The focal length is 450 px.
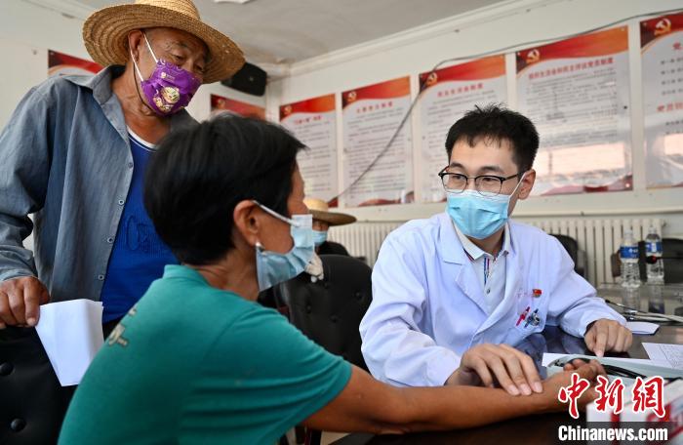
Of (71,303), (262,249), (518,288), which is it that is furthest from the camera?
(518,288)

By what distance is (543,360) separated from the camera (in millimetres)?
912

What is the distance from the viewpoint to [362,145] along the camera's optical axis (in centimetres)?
450

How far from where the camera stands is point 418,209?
4.14m

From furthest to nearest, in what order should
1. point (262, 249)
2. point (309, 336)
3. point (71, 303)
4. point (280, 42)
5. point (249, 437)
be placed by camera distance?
1. point (280, 42)
2. point (309, 336)
3. point (71, 303)
4. point (262, 249)
5. point (249, 437)

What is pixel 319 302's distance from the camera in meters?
1.56

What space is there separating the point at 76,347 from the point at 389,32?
12.9ft

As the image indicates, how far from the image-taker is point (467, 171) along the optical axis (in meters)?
1.29

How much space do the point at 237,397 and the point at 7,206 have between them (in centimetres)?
100

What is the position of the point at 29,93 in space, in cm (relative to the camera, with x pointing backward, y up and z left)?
(-130, 37, 90)

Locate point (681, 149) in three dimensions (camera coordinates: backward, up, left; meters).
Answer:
(-3.10, 0.50, -2.33)

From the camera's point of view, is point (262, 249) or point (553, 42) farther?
point (553, 42)

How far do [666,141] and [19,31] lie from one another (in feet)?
14.9

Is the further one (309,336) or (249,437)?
(309,336)

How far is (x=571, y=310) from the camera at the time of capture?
1273 mm

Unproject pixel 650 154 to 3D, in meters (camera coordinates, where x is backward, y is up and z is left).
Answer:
(-3.19, 0.48, -2.18)

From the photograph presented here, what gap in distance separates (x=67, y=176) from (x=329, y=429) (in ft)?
3.54

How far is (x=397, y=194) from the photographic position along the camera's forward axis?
14.0ft

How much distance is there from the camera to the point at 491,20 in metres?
3.75

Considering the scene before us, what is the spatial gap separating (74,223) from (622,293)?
7.05ft

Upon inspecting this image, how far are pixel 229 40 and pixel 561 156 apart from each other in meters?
2.82

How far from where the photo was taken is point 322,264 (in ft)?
5.16

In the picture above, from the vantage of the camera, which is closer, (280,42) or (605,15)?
(605,15)
